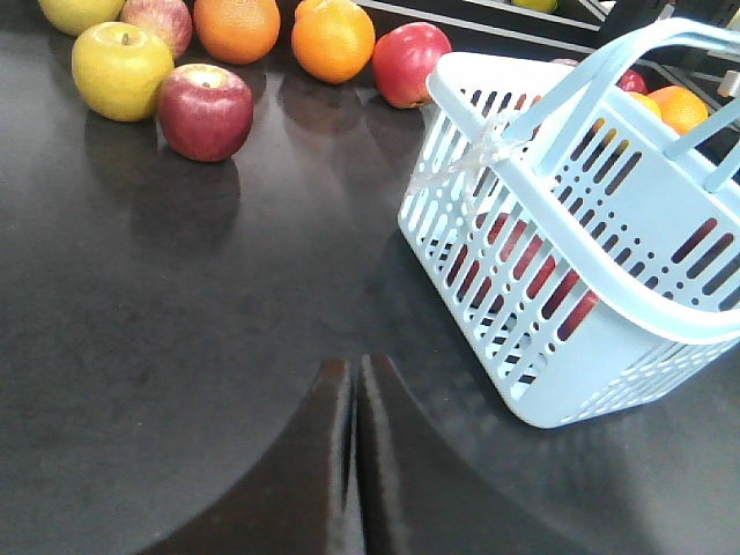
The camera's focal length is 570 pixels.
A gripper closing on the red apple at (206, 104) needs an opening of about eight centimetres.
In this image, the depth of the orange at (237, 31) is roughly sixty-one centimetres.
